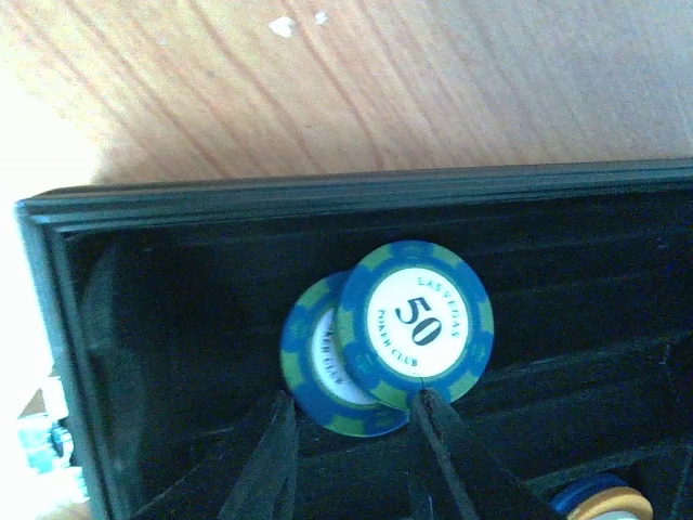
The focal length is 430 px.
- Under 2 cm from my fingertips to the blue-green chip at pixel (326, 392)?
- Yes
